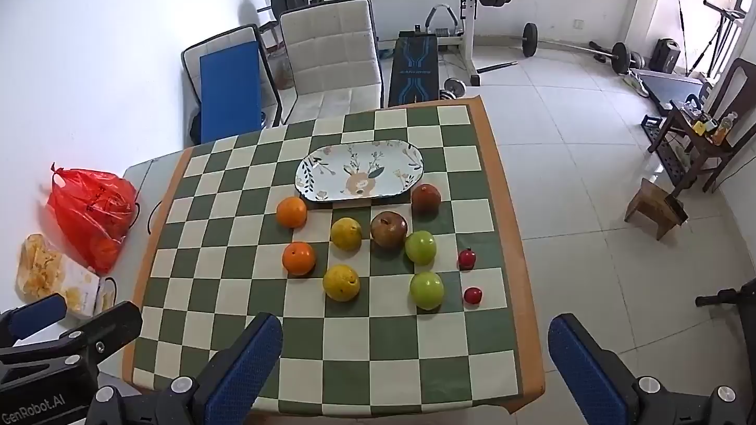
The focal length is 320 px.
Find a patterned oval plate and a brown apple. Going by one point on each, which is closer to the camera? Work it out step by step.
Patterned oval plate: pixel (380, 167), depth ~ 66.6 cm
Brown apple: pixel (389, 228), depth ~ 53.8 cm
Comparison: 53.8 < 66.6
Answer: brown apple
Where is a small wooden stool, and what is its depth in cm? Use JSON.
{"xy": [649, 200], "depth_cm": 120.6}
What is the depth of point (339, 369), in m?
0.466
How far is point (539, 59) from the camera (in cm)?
216.7
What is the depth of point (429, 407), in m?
0.430
